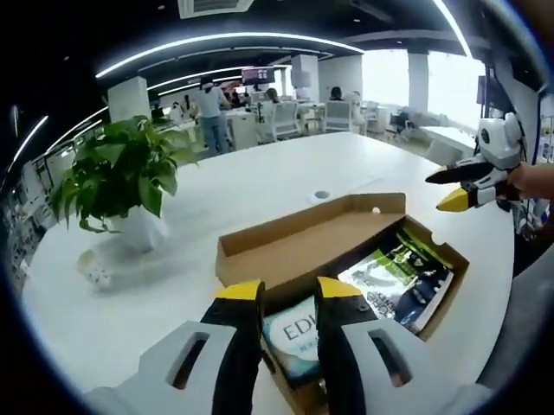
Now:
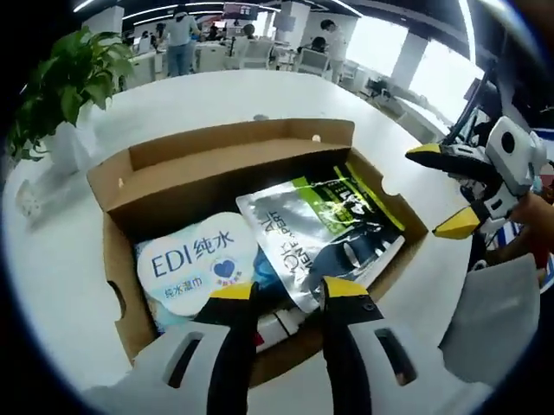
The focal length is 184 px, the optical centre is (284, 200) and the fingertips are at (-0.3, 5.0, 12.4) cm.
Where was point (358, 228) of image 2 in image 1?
[421, 276]
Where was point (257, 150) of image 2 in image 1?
[333, 230]
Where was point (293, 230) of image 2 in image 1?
[380, 289]
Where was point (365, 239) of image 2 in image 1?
[426, 282]
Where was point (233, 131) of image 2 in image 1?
[308, 216]
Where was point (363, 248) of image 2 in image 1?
[426, 289]
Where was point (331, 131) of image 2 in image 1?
[387, 203]
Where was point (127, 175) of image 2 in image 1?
[223, 260]
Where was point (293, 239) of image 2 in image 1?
[382, 295]
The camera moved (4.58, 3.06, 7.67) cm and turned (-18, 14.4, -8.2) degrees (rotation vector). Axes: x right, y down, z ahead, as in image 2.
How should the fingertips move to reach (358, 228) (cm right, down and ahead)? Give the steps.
In image 1: (421, 276)
Lens distortion: too large to triangulate
Estimated depth: about 17.4 cm
Right of the camera: about 7.5 cm
Down from the camera: about 2.8 cm
From the fingertips = (right, down, depth) - fingertips = (7.5, 2.8, 17.4) - (-0.3, 5.0, 12.4) = (7.8, -2.2, 5.0) cm
If I closed now, would that point be between the fingertips? no
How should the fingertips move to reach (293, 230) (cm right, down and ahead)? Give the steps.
In image 1: (380, 289)
Lens distortion: too large to triangulate
Estimated depth: about 15.7 cm
Right of the camera = (x - centre x) * depth / focal length = (293 - 284) * 15.7 / 184 = 0.8 cm
Down from the camera = (y - centre y) * depth / focal length = (230 - 200) * 15.7 / 184 = 2.6 cm
From the fingertips = (right, down, depth) - fingertips = (0.8, 2.6, 15.7) - (-0.3, 5.0, 12.4) = (1.1, -2.4, 3.3) cm
If I closed now, would that point be between the fingertips? no
